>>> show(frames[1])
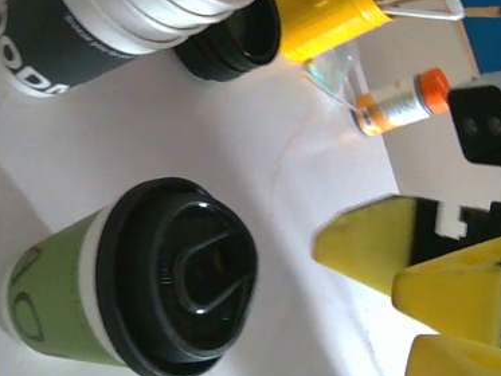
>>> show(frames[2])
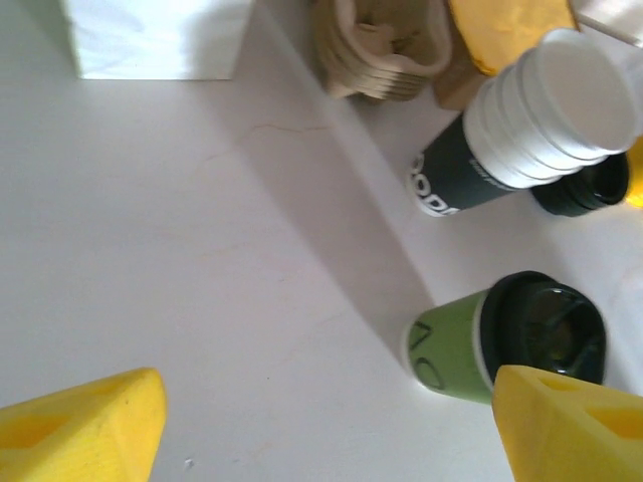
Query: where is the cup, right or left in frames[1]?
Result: Left.
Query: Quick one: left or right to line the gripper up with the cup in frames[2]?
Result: Right.
